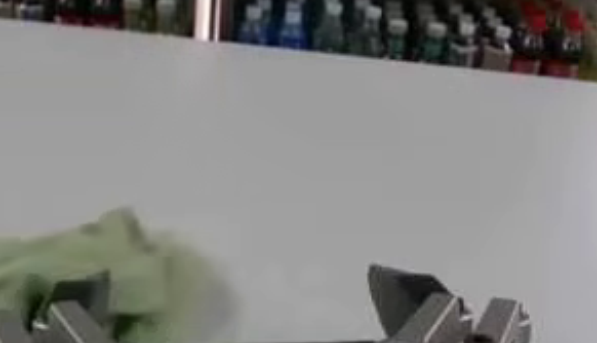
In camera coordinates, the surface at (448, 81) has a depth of 58.7cm.
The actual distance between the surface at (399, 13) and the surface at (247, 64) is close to 96.4cm.
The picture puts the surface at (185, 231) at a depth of 36.8cm.
